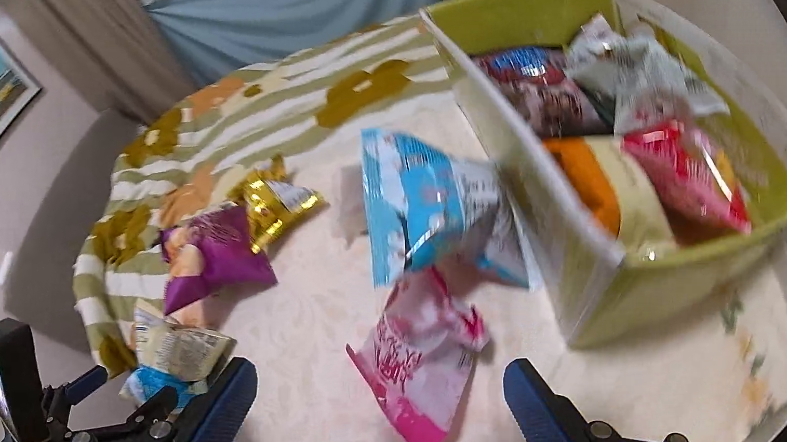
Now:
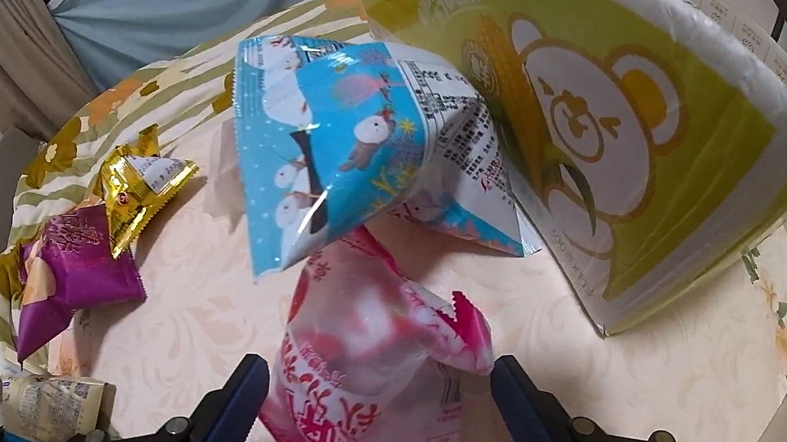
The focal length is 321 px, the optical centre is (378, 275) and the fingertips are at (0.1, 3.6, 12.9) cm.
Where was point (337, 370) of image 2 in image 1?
[407, 336]
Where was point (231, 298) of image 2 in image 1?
[344, 291]
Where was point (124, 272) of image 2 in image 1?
[260, 263]
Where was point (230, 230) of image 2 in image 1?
[346, 246]
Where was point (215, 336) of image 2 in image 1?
[330, 315]
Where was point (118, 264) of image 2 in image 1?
[255, 257]
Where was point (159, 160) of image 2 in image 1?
[292, 187]
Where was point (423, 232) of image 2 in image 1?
[469, 266]
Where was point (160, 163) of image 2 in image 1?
[293, 190]
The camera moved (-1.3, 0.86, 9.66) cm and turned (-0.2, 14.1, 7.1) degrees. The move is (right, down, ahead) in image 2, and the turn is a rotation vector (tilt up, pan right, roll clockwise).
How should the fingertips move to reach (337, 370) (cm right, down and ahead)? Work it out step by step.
In image 1: (407, 336)
Lens distortion: small
Corrected for the turn = (407, 336) rotated by (0.2, -14.1, -7.1) degrees = (335, 336)
Disparity in y = 336 - 370 = -34 px
Pixels from centre = 336 - 275 = 61 px
Depth = (focal length × move down - pixels from centre × move ahead) / disparity = (321 × 0.86 - 61 × 9.66) / (-34) = (276.06 - 589.26) / (-34) = -313.2 / (-34) = 9.2 cm
Right of the camera ≈ -1.2 cm
Down from the camera ≈ 2.9 cm
From the fingertips = (right, down, depth) - fingertips = (-1.2, 2.9, 9.2) - (0.1, 3.6, 12.9) = (-1.3, -0.7, -3.7) cm
Would closing now pinch that exact spot? maybe
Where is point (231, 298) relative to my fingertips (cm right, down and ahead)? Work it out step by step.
In image 1: (344, 291)
Lens distortion: too large to triangulate
Depth by eye ≈ 16.0 cm
Right of the camera ≈ -7.9 cm
Down from the camera ≈ 1.2 cm
From the fingertips = (right, down, depth) - fingertips = (-7.9, 1.2, 16.0) - (0.1, 3.6, 12.9) = (-8.0, -2.4, 3.1) cm
Would closing now pinch that exact spot? no
